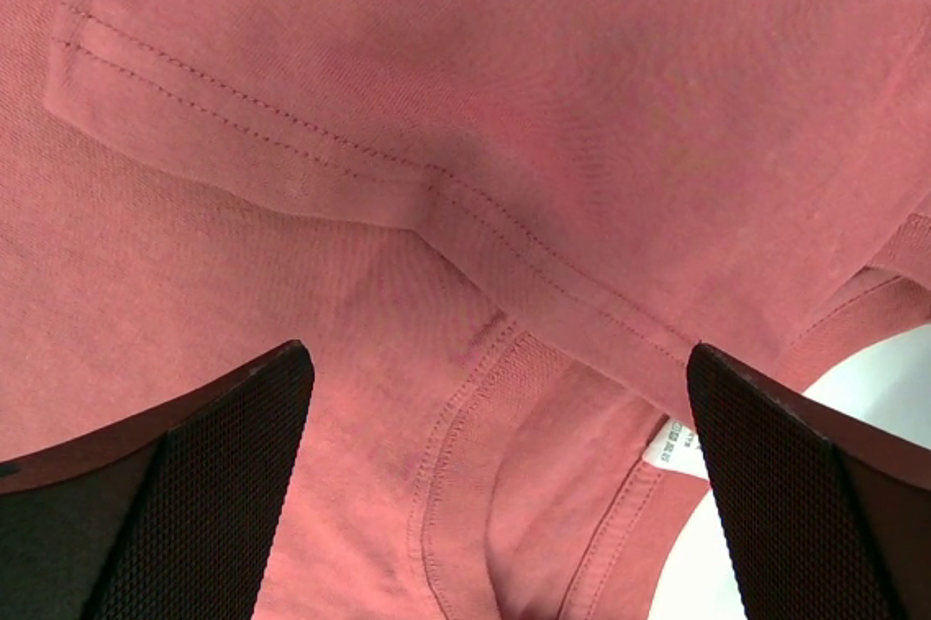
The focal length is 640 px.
In the left-right direction, how far is the white label from the fingers?
=> 0.055 m to the right.
Is the cloth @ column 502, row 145 beyond where the jaws end up after a 0.07 m advance along their pointing direction? (yes/no)
=> No.
How far forward of the tool tip is the white label, along the tool axis?
=> 0.005 m.
